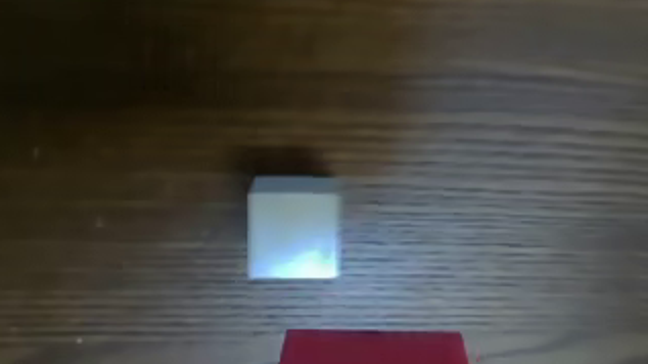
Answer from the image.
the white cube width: 27 millimeters
